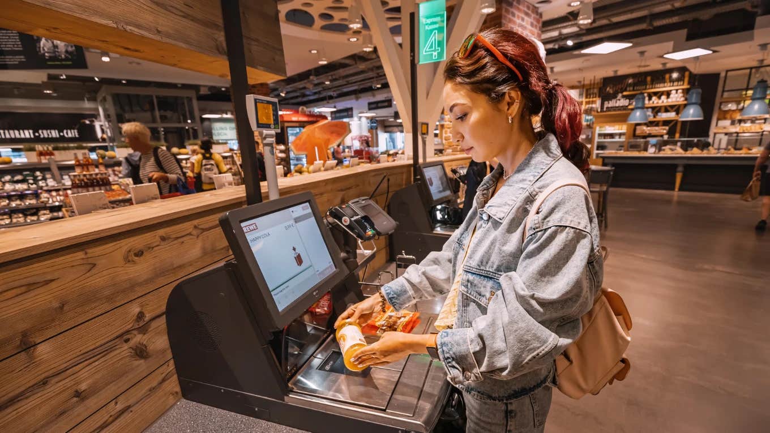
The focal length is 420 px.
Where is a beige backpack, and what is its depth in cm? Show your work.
Pixel: (594, 334)
Endpoints: (565, 181), (600, 390)
Span in the image = sqrt((600 - 565)^2 + (390 - 181)^2) = 212 px
Actual span: about 44.2 cm
Distance = focal length * actual span / span in the image = 420 * 44.2 / 212 = 87.6 cm
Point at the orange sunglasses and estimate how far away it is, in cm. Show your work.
Pixel: (490, 47)
Endpoints: (464, 41), (523, 78)
Span in the image = sqrt((523 - 464)^2 + (78 - 41)^2) = 70 px
Actual span: about 13.9 cm
Distance = focal length * actual span / span in the image = 420 * 13.9 / 70 = 83.4 cm
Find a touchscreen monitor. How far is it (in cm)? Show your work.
Pixel: (282, 256)
Endpoints: (267, 201), (299, 315)
Span in the image = sqrt((299 - 267)^2 + (315 - 201)^2) = 118 px
Actual span: about 26.9 cm
Distance = focal length * actual span / span in the image = 420 * 26.9 / 118 = 95.7 cm
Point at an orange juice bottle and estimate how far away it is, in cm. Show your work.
Pixel: (350, 342)
Endpoints: (348, 320), (353, 371)
Span in the image = sqrt((353 - 348)^2 + (371 - 320)^2) = 51 px
Actual span: about 11.0 cm
Distance = focal length * actual span / span in the image = 420 * 11.0 / 51 = 90.6 cm
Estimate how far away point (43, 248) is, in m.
0.802
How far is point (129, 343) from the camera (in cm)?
97.7
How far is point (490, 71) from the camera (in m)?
0.791
